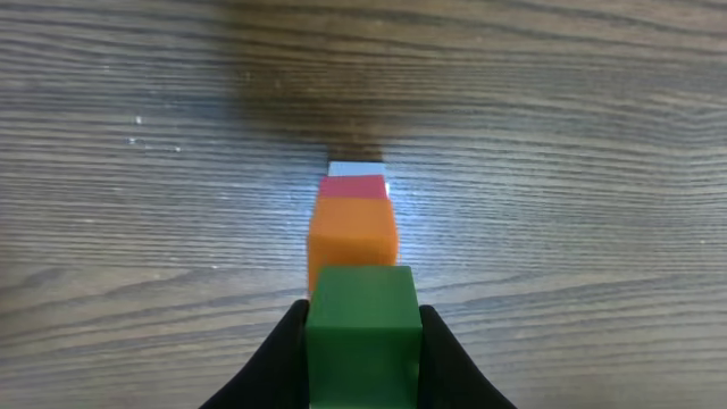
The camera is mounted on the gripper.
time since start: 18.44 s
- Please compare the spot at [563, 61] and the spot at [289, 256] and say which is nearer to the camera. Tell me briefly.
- The spot at [563, 61] sits closer.
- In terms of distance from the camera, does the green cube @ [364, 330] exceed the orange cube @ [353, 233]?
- No.
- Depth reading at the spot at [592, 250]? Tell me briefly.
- Depth: 0.198 metres.
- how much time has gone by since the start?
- 18.44 s
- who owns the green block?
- i can't tell who owns it from a photo.
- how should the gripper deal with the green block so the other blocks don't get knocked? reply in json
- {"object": "green block", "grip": "gentle but firm, on opposite sides", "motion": "slow and steady", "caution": "avoid bumping the blocks next to it"}
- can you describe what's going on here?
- a dark gripper is around a green block, with orange, pinkish-red and pale blue blocks lined up beyond it, apparently in a stack seen from above. they're on a surface with a brownish-grey wood grain. nothing else is on the part of the surface in view.
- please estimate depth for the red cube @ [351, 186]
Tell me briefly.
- 0.137 metres or so.
